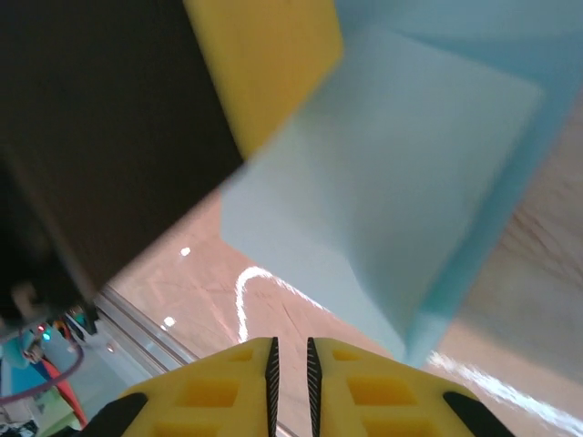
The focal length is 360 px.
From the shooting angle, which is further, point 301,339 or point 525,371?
point 301,339

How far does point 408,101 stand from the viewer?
3.31 inches

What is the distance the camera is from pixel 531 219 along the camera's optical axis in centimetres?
7.7

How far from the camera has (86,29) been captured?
1.75 inches

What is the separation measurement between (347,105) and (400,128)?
0.052ft

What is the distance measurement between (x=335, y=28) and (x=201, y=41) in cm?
3.4

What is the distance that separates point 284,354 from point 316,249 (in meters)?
0.06

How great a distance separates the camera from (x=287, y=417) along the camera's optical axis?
17.9 cm

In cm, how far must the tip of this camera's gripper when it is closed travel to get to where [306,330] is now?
5.1

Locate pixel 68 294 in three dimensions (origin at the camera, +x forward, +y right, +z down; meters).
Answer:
(0.061, -0.037, 0.013)

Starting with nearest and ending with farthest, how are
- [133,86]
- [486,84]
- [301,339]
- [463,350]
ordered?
[133,86], [486,84], [463,350], [301,339]

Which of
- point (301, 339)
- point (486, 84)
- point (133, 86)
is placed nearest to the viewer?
point (133, 86)

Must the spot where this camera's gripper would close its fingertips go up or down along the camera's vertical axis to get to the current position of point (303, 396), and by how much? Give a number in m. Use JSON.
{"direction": "down", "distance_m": 0.045}

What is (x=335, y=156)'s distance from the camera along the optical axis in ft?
0.34

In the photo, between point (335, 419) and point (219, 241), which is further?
point (219, 241)

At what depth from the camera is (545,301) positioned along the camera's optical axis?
0.08m

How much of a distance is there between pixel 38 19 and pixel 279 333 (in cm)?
13.7

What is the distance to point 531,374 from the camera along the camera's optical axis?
9.0cm

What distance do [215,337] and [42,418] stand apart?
775mm

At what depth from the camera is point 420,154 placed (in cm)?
8.7

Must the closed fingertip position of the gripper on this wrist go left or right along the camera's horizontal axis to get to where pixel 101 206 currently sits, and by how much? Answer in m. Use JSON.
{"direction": "left", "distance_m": 0.029}

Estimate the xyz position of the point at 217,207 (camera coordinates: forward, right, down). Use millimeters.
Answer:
(150, -29, -5)

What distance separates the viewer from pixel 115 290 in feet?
0.93

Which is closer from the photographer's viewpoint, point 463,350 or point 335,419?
point 335,419

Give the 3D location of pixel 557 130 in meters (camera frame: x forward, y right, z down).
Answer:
(0.068, 0.052, -0.017)

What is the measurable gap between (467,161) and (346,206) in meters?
0.04

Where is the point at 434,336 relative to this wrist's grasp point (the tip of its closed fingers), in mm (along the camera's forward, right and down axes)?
(12, 42, -1)
